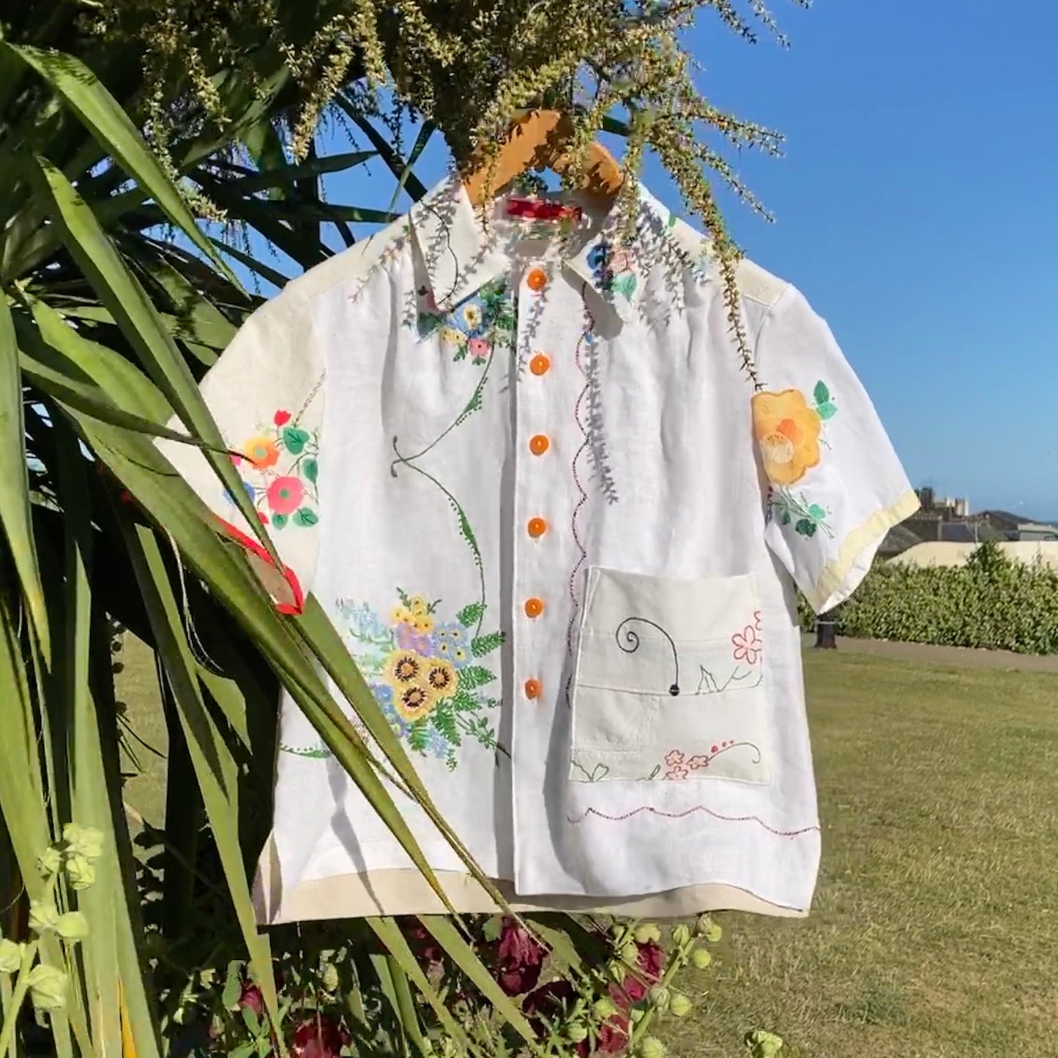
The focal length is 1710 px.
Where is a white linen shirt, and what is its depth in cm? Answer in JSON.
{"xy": [556, 556], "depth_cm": 168.9}
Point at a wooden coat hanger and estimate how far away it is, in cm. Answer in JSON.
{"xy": [541, 154], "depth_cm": 165.6}
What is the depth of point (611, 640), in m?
1.659
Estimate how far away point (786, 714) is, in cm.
166.8
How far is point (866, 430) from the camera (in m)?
1.701
